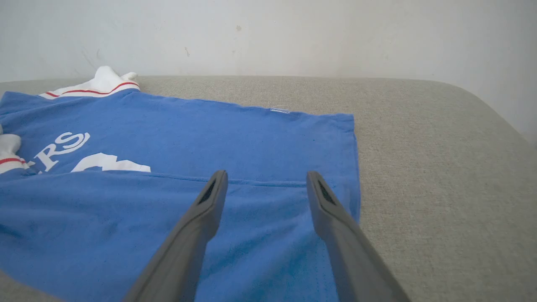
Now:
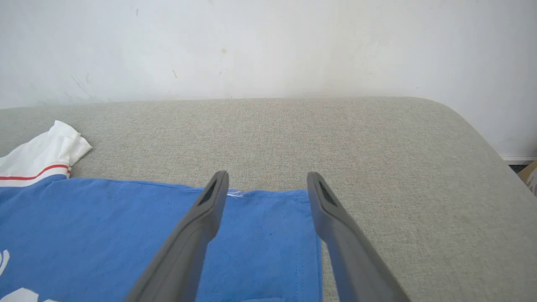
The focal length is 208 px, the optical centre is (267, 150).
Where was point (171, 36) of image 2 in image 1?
[186, 9]
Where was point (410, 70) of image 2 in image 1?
[428, 55]
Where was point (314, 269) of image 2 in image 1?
hidden
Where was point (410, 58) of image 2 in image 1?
[428, 43]
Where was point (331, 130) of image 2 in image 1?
[351, 102]
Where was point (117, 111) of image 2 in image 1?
hidden
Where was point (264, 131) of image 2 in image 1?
[281, 100]
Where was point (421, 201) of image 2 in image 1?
[450, 169]
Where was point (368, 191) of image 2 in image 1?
[394, 156]
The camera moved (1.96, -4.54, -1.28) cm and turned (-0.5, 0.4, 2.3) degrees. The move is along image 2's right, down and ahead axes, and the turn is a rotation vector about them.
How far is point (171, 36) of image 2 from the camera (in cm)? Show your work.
Same point in image 1: (186, 9)
Lens distortion: small
Corrected for the turn = (186, 9) rotated by (0.5, -0.4, -2.3) degrees = (178, 9)
Disparity in y = 9 - 36 = -27 px
Pixels from centre = 9 - 150 = -141 px
Depth = (focal length * move down - pixels from centre * move ahead) / disparity = (208 * (-4.54) - (-141) * (-1.28)) / (-27) = (-944.32 - 180.48) / (-27) = -1124.8 / (-27) = 41.7 cm
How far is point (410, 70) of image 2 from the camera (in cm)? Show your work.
Same point in image 1: (428, 55)
Lens distortion: too large to triangulate
Estimated depth ≈ 44.5 cm
